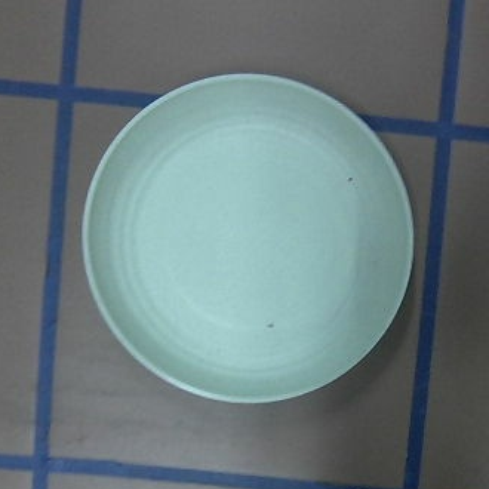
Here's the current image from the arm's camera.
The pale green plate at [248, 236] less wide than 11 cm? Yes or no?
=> no
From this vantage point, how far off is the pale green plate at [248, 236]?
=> 44.0 cm
